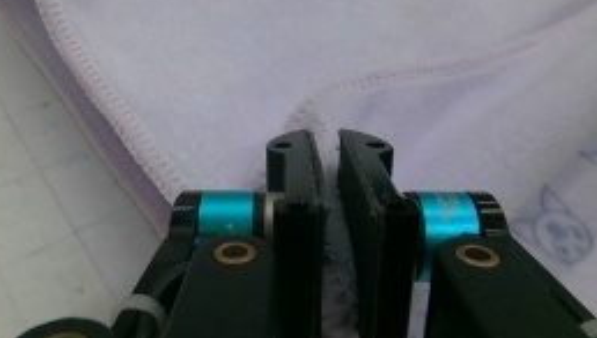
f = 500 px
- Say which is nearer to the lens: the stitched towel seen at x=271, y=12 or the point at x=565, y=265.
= point at x=565, y=265
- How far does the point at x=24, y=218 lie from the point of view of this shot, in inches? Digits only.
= 5.1
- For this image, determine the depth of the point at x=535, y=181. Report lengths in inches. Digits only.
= 6.5
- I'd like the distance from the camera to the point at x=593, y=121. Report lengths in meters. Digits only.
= 0.180
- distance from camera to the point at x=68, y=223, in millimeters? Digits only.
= 131
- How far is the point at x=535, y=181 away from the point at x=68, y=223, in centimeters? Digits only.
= 14.3
